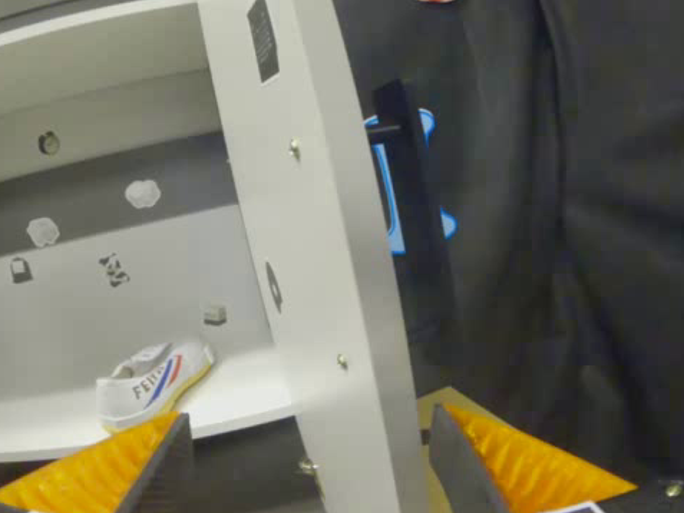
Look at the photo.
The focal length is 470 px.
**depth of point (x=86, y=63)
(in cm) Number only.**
43.2

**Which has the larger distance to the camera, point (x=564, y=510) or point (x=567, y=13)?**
point (x=567, y=13)

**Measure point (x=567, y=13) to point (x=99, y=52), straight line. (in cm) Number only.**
87.5

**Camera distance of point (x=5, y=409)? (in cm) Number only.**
44.7

